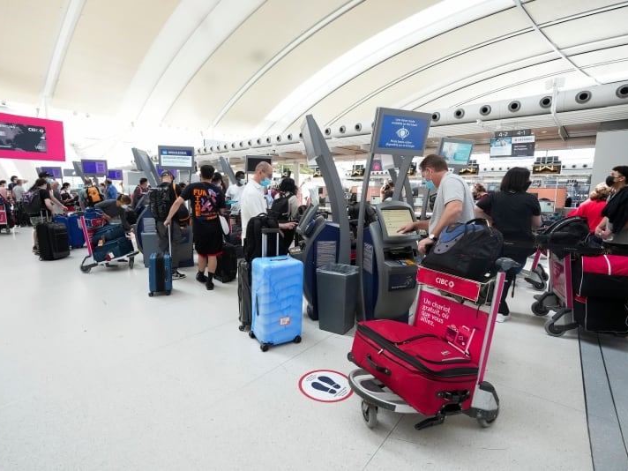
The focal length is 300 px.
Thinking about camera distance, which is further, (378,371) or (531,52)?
(531,52)

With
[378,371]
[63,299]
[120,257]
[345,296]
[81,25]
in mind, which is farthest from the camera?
[81,25]

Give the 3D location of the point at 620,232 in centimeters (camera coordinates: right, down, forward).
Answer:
(318, -3, 326)

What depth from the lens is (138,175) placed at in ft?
49.4

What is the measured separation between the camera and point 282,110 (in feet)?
63.6

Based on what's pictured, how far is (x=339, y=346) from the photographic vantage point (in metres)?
2.57

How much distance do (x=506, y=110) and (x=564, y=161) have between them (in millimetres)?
11258

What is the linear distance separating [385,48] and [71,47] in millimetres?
13817

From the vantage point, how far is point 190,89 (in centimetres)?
1618

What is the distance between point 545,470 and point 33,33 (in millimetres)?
17935

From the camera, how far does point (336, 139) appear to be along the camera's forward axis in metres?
8.45

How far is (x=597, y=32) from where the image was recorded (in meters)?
12.4

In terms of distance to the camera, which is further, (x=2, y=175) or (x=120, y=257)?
(x=2, y=175)

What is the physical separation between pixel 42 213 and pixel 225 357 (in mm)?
6238

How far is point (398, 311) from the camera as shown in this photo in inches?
111

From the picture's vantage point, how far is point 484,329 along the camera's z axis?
1651mm

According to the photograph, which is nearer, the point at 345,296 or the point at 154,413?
the point at 154,413

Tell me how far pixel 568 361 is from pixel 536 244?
3.59 ft

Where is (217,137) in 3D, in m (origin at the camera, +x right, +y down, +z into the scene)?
(-6.60, -6.68, 20.50)

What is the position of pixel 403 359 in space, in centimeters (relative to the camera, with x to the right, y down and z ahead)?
(44, 62, 153)

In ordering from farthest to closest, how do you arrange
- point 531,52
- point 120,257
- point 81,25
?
point 531,52 > point 81,25 > point 120,257

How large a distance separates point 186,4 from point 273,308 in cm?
1390

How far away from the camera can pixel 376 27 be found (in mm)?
12822
